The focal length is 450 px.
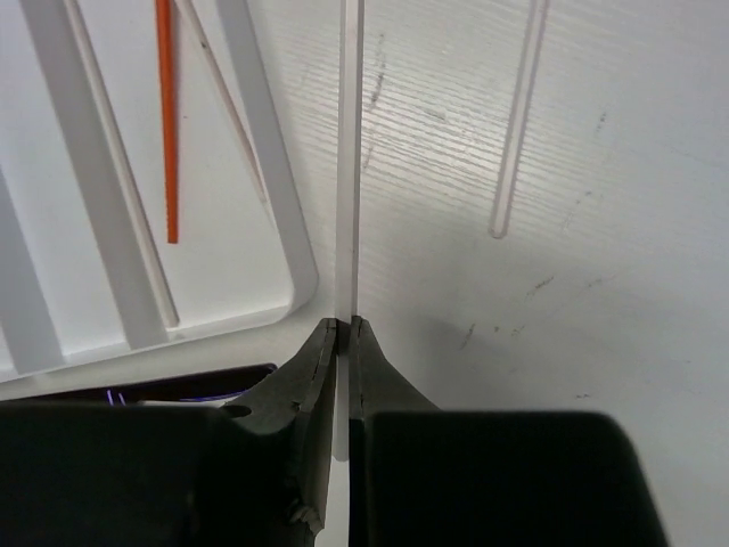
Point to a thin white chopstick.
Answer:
(351, 137)

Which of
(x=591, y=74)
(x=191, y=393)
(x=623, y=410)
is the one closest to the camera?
(x=591, y=74)

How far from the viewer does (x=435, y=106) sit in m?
0.21

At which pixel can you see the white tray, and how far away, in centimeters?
(279, 184), 23.3 centimeters

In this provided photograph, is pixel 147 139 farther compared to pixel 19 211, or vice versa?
pixel 19 211

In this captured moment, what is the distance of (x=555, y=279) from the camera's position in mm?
217

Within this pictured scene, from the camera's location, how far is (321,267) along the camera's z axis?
241 mm

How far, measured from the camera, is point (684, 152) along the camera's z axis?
0.20 meters

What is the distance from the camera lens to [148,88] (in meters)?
0.24

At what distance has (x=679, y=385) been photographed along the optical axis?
212 millimetres

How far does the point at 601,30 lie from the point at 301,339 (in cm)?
20.8

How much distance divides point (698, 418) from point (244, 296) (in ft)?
0.79

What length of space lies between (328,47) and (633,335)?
0.21 meters

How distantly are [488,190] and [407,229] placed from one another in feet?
0.14

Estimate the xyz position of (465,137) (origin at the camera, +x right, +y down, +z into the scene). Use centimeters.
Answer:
(4.8, -6.9, 21.5)

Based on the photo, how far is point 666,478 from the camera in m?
0.22

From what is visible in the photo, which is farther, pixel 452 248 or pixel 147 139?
pixel 147 139

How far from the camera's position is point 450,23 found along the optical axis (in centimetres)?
20.8

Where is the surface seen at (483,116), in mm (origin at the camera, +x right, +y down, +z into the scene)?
(56, -78, 211)
